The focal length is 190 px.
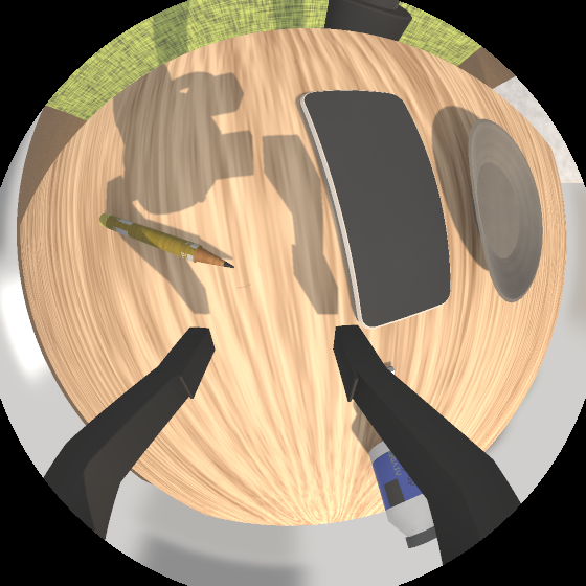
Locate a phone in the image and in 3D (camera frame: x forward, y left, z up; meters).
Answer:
[381, 203], at (0.082, -0.044, 0.044)

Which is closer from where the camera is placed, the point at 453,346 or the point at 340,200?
the point at 340,200

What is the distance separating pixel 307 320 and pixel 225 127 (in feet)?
0.402

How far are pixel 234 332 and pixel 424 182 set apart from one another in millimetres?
139

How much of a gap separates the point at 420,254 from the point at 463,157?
0.313 feet

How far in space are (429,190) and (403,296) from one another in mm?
63

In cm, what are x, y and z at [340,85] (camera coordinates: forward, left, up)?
(6.7, -3.0, 12.9)

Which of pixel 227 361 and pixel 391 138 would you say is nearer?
pixel 391 138

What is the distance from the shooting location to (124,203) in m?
0.086

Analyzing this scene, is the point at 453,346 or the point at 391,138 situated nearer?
the point at 391,138

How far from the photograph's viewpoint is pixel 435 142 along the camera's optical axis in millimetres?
75

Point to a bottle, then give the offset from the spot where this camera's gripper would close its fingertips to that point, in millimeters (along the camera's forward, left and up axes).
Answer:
[392, 479], offset (8, -100, -145)

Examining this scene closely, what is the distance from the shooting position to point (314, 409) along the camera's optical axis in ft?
0.412

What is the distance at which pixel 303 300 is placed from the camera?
10.3 centimetres

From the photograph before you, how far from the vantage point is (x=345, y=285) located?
3.98 inches

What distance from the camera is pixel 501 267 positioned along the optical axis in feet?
0.289

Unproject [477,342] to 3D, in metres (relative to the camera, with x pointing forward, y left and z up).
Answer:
(0.114, -0.168, -0.045)

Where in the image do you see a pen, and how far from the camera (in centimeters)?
[161,241], 8.5 centimeters

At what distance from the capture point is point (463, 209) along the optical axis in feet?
0.285

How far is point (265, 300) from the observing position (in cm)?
10.3
